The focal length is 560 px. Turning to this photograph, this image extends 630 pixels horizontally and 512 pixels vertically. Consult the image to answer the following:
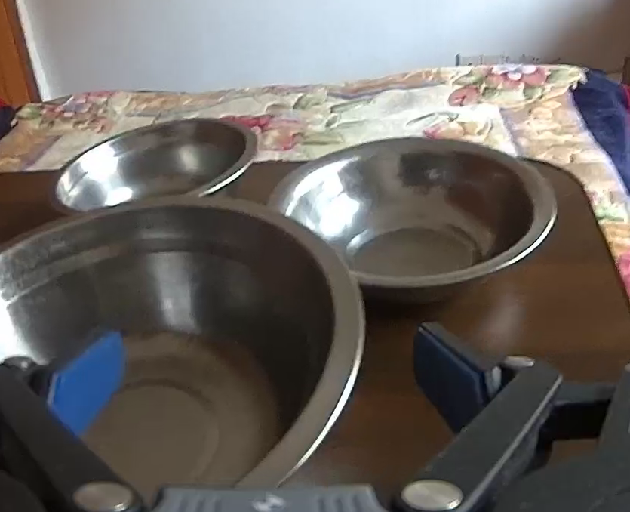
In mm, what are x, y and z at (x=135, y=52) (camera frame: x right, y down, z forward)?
(-710, -803, 2037)

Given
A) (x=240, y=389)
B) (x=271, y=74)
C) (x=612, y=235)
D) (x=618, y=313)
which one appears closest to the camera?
(x=240, y=389)

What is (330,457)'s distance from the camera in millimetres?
180

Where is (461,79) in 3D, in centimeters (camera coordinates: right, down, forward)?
(33.1, -38.4, 117.1)

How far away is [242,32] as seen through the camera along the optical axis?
76.22 inches

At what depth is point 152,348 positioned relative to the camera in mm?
195

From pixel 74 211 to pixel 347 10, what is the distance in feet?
5.839

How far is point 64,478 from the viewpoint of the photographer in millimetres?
59

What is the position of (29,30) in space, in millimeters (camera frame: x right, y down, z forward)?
(-1220, -952, 2033)

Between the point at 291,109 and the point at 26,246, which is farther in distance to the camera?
the point at 291,109

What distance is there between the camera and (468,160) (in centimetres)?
26.8

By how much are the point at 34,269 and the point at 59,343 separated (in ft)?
0.093

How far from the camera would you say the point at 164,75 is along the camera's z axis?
2.079 m

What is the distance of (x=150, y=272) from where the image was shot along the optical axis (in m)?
0.195

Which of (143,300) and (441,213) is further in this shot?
(441,213)

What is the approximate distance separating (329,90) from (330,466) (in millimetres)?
1169

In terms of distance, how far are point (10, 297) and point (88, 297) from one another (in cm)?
3.0

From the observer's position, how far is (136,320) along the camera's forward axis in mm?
197

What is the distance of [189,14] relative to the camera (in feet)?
6.304

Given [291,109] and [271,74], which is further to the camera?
[271,74]

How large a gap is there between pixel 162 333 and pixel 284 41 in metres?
1.917

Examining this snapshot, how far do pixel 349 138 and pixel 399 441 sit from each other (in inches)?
35.20

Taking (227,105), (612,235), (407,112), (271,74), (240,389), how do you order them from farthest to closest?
(271,74), (227,105), (407,112), (612,235), (240,389)
